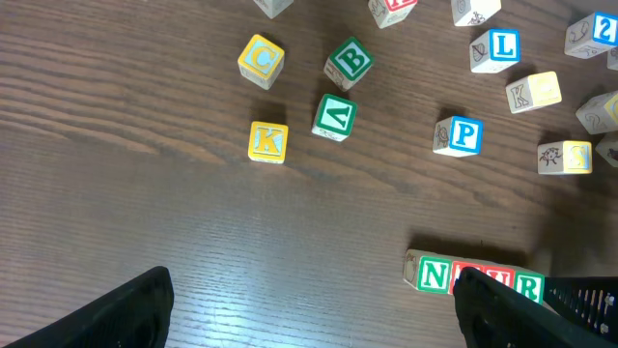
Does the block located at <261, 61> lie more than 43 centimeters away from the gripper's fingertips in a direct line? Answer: no
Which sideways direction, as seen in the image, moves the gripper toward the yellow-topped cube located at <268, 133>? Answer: left
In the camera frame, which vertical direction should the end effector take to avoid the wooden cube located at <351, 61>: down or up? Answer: down
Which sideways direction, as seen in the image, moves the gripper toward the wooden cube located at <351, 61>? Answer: right
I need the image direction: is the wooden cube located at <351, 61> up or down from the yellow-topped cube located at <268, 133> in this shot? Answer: up
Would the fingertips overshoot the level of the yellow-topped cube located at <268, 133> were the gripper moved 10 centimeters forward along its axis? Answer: no
